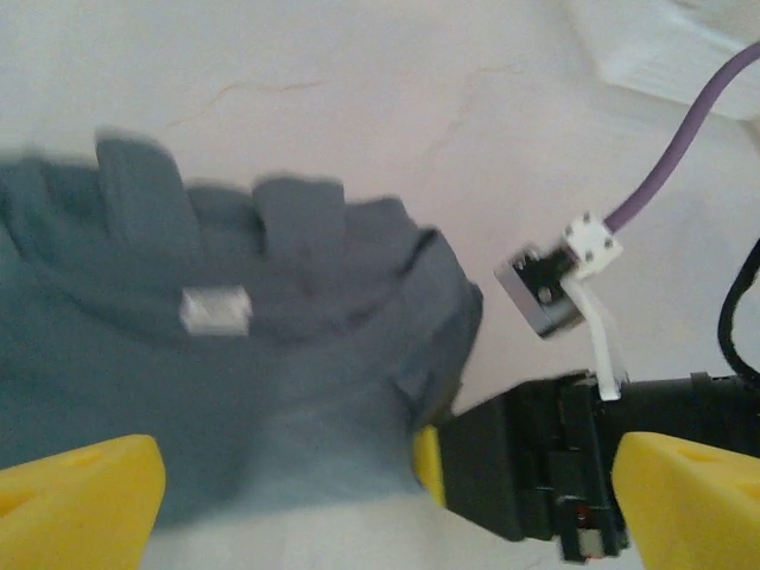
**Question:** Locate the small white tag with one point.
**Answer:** [215, 311]

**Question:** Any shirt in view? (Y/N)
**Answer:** Y

